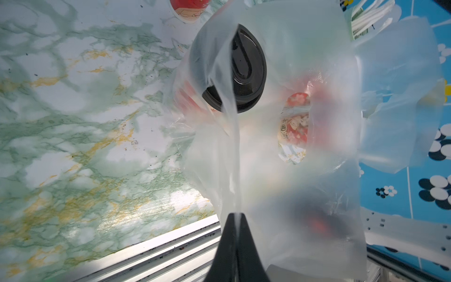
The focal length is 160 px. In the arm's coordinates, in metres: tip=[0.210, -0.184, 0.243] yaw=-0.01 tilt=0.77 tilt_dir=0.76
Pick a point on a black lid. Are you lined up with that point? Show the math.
Black lid: at (245, 87)
Going straight down, the gripper lands at: (160, 167)
Offset right in the image ≈ 0.050 m
Offset up in the image ≈ 0.098 m
Image right, in the arm's axes = (cos(yaw), sin(yaw)) = (cos(-0.01), sin(-0.01)) = (1.000, -0.010)
Image up, in the arm's axes = (-sin(yaw), cos(yaw)) = (0.010, 1.000)
Move = offset right · image right + offset up · image up = 0.050 · (1.000, -0.010) + 0.098 · (0.010, 1.000) = (0.051, 0.098) m
Target = tip + move = (0.210, -0.184) + (0.051, 0.098) = (0.261, -0.086) m
Length of the move = √(0.051² + 0.098²) = 0.110 m
Lined up (within 0.02 m)? 0.110 ≥ 0.02, so no
